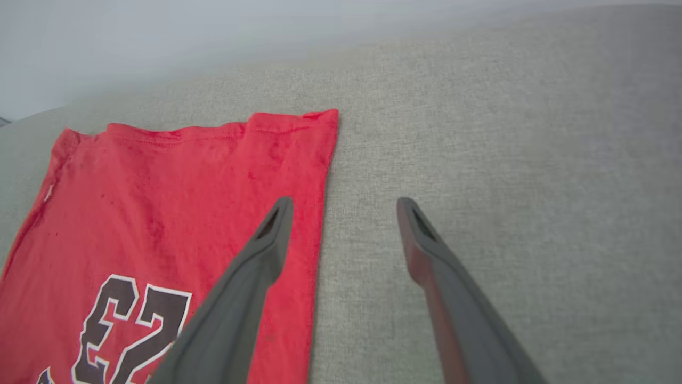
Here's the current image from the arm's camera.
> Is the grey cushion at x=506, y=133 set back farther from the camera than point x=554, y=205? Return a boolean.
True
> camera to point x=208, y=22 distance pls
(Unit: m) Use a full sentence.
Point x=208, y=22 has a depth from the camera of 0.404 metres.
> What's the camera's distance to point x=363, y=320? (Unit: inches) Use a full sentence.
Point x=363, y=320 lies at roughly 6.0 inches from the camera.
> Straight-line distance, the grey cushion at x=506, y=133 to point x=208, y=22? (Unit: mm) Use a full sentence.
As the crow flies, the grey cushion at x=506, y=133 to point x=208, y=22 is 454 millimetres.
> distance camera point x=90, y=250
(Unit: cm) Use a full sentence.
Point x=90, y=250 sits 21.9 centimetres from the camera.
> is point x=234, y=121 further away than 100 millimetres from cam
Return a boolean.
True
